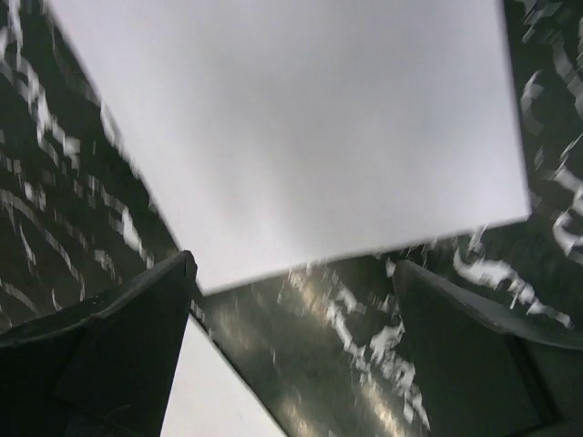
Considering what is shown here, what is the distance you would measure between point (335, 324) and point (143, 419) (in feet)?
0.541

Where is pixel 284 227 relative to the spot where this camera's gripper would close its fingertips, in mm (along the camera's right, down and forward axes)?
(-5, -16, 80)

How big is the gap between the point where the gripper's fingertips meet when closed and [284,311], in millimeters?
113

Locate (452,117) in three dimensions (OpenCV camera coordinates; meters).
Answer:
(0.083, -0.055, 0.187)

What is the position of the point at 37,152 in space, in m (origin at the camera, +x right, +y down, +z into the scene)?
(-0.180, -0.049, 0.247)

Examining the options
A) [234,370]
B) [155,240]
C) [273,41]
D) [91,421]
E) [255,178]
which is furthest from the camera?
[234,370]

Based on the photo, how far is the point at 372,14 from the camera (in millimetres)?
178

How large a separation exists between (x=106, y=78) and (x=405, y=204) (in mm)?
198

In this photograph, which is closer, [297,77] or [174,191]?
[297,77]

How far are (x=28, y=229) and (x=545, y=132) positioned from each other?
0.352 meters

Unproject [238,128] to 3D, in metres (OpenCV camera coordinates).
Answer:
(-0.034, -0.056, 0.213)

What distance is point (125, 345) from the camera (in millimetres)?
89

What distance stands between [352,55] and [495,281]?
0.156m

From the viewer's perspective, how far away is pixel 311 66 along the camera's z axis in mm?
192

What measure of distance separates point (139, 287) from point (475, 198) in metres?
0.178

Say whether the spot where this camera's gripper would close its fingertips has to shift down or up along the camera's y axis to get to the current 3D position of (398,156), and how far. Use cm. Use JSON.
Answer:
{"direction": "up", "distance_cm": 5.6}

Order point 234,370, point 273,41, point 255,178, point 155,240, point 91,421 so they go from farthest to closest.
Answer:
point 234,370 → point 155,240 → point 255,178 → point 273,41 → point 91,421

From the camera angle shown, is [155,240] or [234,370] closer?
[155,240]

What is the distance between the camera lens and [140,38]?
0.205 m

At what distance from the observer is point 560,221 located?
0.638ft

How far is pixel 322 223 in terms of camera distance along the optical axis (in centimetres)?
22.3

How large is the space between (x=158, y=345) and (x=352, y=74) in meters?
0.159

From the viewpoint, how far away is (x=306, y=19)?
18.4cm

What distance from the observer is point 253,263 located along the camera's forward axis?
243 mm

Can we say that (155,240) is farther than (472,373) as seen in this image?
Yes

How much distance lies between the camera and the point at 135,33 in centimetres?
20.4

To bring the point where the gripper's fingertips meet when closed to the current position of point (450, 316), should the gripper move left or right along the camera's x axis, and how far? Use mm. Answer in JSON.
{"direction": "right", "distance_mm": 44}
